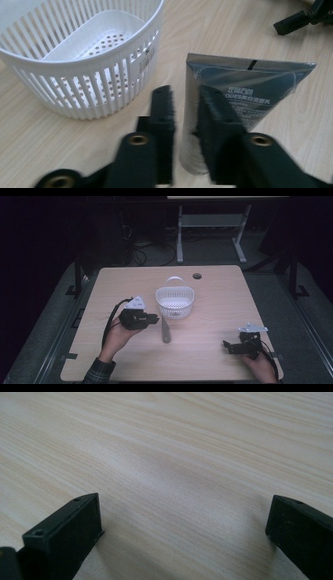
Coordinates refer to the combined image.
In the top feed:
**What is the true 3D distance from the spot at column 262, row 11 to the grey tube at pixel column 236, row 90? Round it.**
approx. 0.33 metres

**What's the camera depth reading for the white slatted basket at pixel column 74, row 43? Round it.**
approx. 0.27 metres

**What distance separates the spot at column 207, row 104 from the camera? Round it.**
approx. 0.09 metres

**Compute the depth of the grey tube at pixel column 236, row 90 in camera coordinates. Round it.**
approx. 0.09 metres

